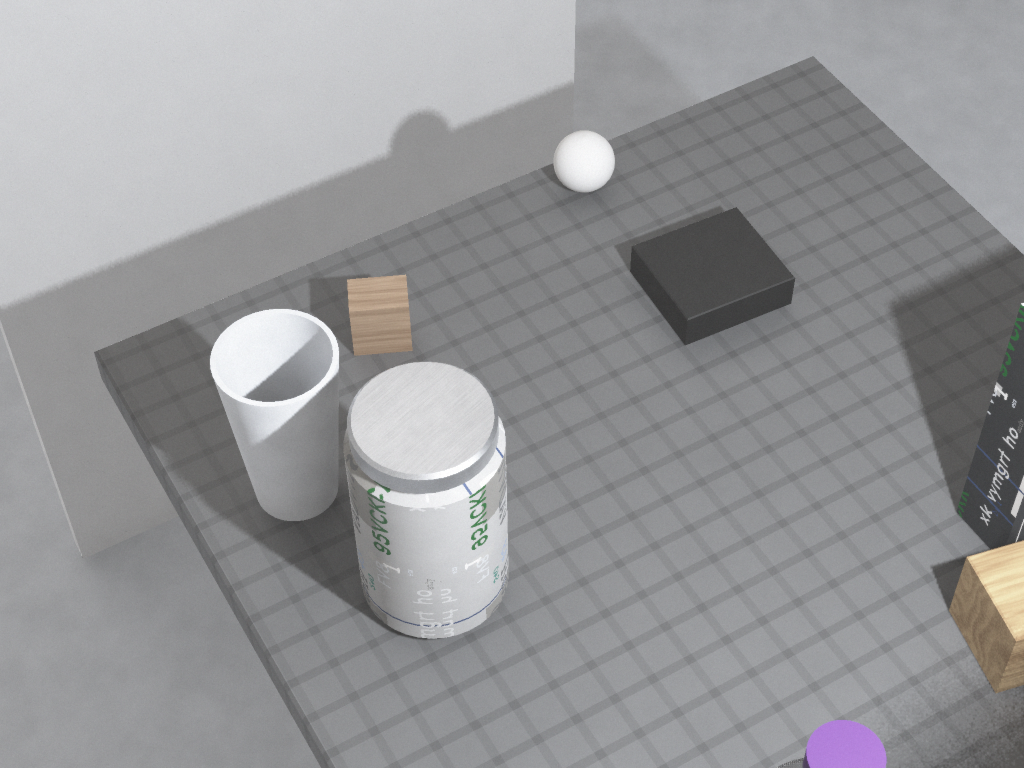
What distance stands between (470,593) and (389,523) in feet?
0.25

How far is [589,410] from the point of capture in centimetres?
105.1

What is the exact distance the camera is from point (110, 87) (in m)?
1.38

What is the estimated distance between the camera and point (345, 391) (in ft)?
3.49

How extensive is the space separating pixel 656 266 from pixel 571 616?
0.24m

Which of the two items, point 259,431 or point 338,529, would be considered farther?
point 338,529

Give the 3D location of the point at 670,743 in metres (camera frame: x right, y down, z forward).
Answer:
(0.081, 0.183, 0.912)

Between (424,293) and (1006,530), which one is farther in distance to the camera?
(424,293)

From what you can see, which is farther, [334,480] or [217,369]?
[334,480]

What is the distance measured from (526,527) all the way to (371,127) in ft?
2.13

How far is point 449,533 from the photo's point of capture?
87.5 cm

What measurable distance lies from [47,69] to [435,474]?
64.8 centimetres

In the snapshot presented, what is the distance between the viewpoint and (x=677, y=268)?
1.09 metres

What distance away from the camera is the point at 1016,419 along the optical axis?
91.1 centimetres

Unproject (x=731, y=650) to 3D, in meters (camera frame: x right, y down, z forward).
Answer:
(0.116, 0.141, 0.946)

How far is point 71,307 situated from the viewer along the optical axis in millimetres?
1519

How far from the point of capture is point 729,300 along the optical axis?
3.519 ft
